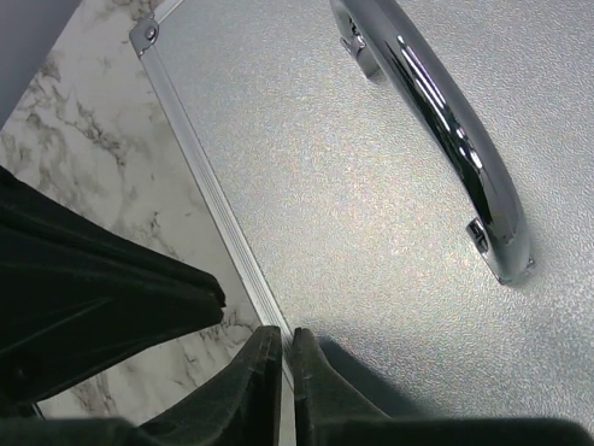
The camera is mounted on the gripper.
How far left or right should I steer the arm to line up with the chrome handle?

right: 0.023 m

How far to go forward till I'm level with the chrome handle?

about 0.021 m

